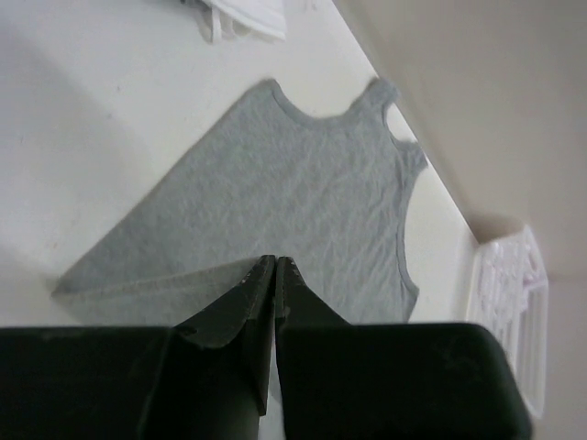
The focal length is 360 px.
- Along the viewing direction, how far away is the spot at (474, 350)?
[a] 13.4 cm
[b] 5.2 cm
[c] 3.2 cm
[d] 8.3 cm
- c
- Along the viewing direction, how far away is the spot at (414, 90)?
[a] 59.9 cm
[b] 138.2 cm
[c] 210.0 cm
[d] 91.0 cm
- a
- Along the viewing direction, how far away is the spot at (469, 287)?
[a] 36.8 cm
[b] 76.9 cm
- b
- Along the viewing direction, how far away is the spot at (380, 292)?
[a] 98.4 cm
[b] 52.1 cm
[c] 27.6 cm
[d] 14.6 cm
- b
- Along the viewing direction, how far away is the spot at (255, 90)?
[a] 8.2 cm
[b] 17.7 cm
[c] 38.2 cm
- c
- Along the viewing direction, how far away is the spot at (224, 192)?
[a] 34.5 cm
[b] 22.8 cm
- a
